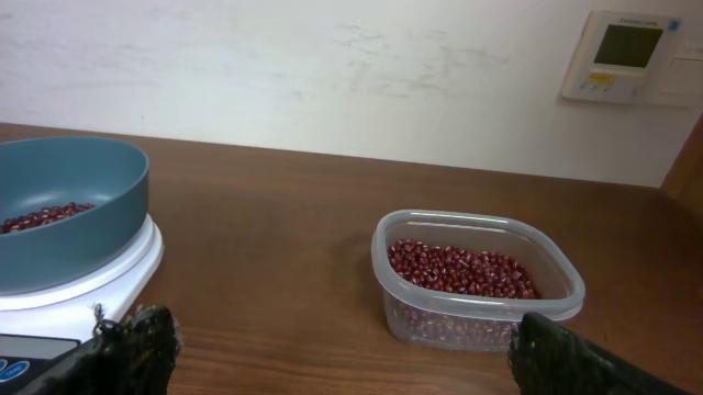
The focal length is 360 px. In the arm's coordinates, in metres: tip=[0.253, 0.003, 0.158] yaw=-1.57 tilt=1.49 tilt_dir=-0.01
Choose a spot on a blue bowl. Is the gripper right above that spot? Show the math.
Blue bowl: pixel (59, 170)
Where the gripper would land: below the image
Gap right in the image: about -0.272 m
Gap up in the image: about 0.240 m
Image right, in the arm's axes = (cos(yaw), sin(yaw)) = (cos(-1.57), sin(-1.57)) = (0.001, -1.000)
Image up, in the arm's axes = (-sin(yaw), cos(yaw)) = (1.000, 0.001)
Move = gap right * image right + gap up * image up = -0.272 * (0.001, -1.000) + 0.240 * (1.000, 0.001) = (0.240, 0.272) m
New position = tip + move = (0.253, 0.003) + (0.240, 0.272) = (0.493, 0.275) m
Distance to move = sqrt(0.240^2 + 0.272^2) = 0.363 m
Lined up (within 0.02 m)? 0.363 >= 0.02, so no
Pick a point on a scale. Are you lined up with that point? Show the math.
Scale: pixel (47, 316)
Where the gripper would land: below the image
Gap right in the image: about -0.208 m
Gap up in the image: about 0.114 m
Image right, in the arm's axes = (cos(yaw), sin(yaw)) = (cos(-1.57), sin(-1.57)) = (0.001, -1.000)
Image up, in the arm's axes = (-sin(yaw), cos(yaw)) = (1.000, 0.001)
Move = gap right * image right + gap up * image up = -0.208 * (0.001, -1.000) + 0.114 * (1.000, 0.001) = (0.114, 0.208) m
New position = tip + move = (0.253, 0.003) + (0.114, 0.208) = (0.367, 0.211) m
Distance to move = sqrt(0.114^2 + 0.208^2) = 0.237 m
Lined up (within 0.02 m)? 0.237 >= 0.02, so no
